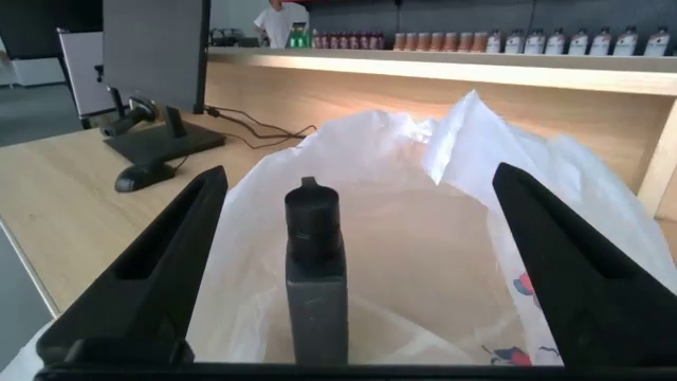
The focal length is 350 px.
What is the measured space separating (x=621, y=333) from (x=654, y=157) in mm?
353

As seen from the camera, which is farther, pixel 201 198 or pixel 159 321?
pixel 201 198

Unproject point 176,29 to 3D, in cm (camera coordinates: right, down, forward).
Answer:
(-26.3, -26.3, 55.8)

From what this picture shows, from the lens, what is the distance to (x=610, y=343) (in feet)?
0.23

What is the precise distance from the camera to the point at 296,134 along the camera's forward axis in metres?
0.70

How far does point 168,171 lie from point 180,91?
0.14 m

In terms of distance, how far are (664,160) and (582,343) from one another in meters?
0.35

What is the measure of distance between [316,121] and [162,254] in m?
0.57

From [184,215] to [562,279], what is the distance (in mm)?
101

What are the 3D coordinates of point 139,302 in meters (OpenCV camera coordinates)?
(-0.039, 0.022, 0.068)

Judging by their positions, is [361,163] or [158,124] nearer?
[361,163]

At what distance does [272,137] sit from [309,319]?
596 millimetres

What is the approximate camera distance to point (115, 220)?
456 millimetres

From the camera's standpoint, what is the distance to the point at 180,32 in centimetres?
54.8

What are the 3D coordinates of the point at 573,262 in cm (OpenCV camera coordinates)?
(5.7, 1.8, 8.2)

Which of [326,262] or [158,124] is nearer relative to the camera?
[326,262]

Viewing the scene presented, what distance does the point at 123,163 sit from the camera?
648 millimetres

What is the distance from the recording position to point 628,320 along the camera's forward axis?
66mm

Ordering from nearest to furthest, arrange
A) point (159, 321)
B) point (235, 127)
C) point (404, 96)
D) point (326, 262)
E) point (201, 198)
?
point (159, 321) → point (201, 198) → point (326, 262) → point (404, 96) → point (235, 127)

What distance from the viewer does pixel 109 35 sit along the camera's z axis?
75.8 cm

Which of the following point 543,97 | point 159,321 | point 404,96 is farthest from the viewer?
point 404,96

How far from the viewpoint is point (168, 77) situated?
58.2 cm

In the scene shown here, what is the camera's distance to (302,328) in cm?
17.4
